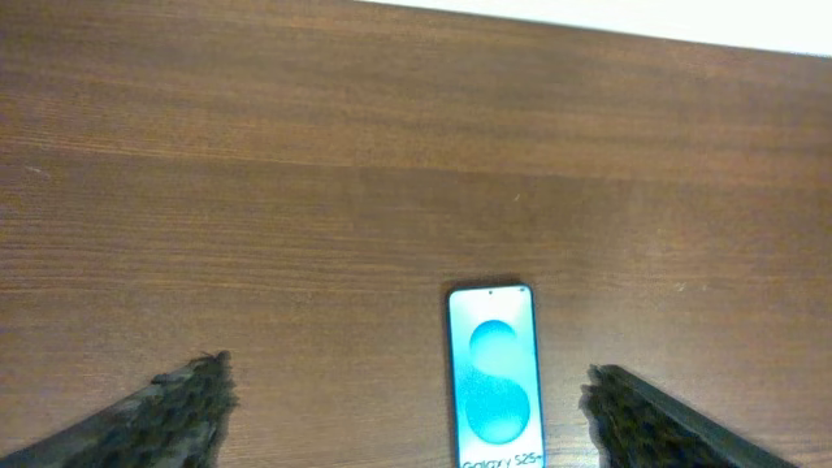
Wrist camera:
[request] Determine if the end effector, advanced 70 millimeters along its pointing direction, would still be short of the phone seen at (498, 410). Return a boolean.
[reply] True
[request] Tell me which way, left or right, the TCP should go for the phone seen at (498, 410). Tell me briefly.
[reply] The phone seen at (498, 410) lies to the gripper's right.
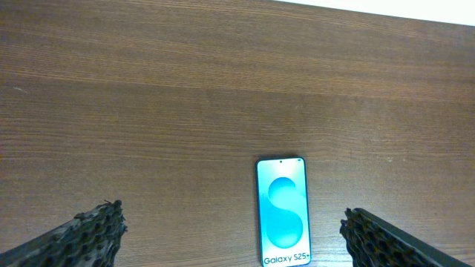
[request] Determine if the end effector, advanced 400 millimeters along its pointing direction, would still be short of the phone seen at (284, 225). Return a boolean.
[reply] False
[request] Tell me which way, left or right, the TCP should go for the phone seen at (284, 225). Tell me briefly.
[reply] The phone seen at (284, 225) lies to the gripper's right.
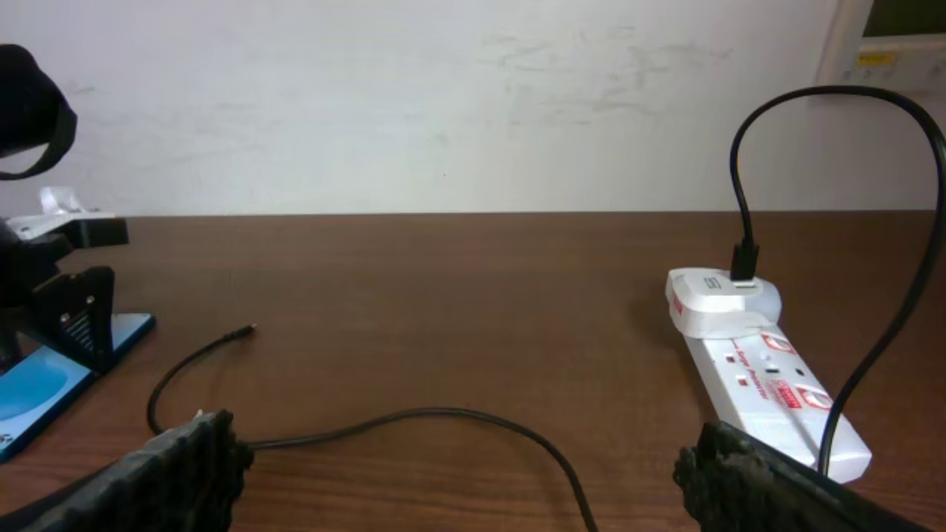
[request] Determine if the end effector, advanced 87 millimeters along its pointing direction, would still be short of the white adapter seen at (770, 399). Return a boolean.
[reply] True
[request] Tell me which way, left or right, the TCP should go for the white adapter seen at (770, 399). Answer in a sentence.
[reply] The white adapter seen at (770, 399) lies to the gripper's right.
